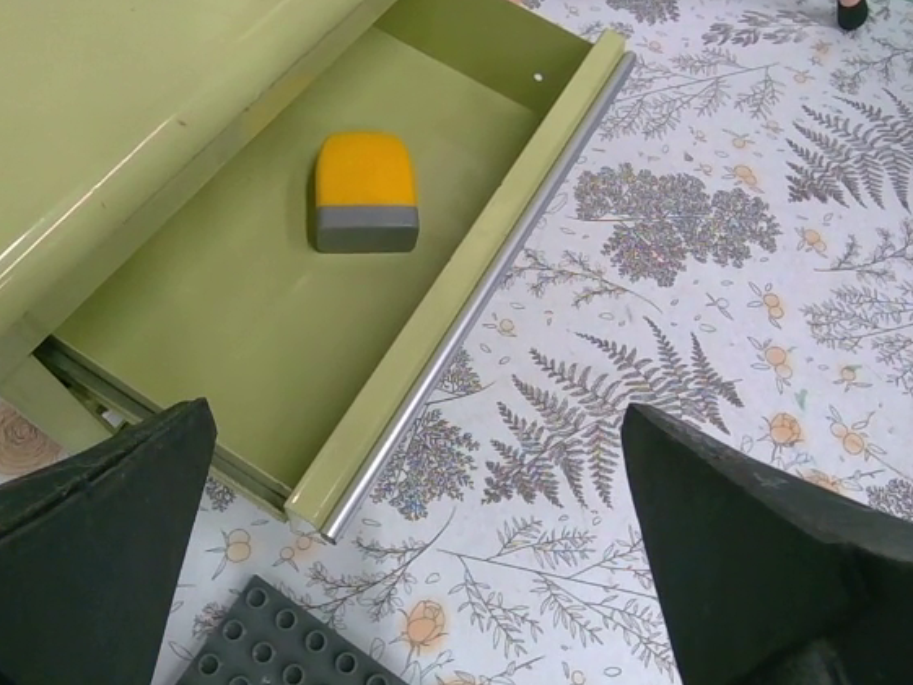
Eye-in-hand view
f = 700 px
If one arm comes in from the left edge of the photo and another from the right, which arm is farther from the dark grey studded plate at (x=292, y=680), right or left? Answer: right
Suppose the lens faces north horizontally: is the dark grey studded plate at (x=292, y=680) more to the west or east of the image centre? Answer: west
